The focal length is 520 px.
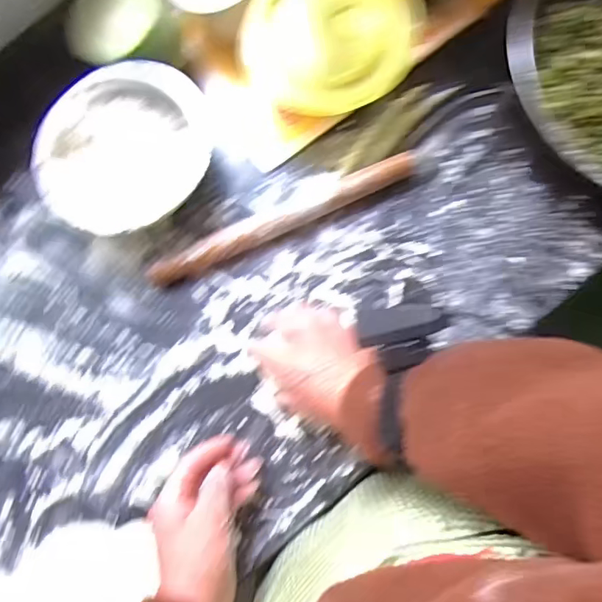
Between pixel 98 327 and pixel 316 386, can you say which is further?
pixel 98 327

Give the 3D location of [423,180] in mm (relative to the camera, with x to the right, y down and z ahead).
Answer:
(124, -122, 529)

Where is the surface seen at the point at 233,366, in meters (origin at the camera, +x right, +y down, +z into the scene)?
(-0.066, 0.065, 0.515)

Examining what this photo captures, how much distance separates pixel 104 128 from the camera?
0.501 m

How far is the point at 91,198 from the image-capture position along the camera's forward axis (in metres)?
0.501

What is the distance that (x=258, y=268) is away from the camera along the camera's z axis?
0.525 meters

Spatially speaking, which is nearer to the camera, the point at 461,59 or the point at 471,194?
the point at 471,194

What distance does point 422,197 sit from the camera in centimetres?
52.6

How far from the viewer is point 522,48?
17.89 inches

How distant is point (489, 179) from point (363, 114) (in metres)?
0.144

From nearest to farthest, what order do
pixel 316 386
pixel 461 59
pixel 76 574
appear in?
pixel 316 386 → pixel 76 574 → pixel 461 59

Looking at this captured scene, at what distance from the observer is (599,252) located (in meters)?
0.507

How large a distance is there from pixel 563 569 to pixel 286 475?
33.1 centimetres

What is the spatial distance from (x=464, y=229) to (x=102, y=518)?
45.0 cm

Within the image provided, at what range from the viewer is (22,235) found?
54.3cm

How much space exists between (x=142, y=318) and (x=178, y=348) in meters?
0.048

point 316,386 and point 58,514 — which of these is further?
point 58,514

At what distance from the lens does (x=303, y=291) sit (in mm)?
522

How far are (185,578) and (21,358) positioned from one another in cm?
28.3

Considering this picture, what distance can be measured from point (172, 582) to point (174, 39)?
480 millimetres

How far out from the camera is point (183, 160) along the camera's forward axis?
0.537 m

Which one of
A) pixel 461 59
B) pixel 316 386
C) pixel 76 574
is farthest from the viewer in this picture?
pixel 461 59

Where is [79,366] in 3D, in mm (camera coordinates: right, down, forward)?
(-221, 65, 522)
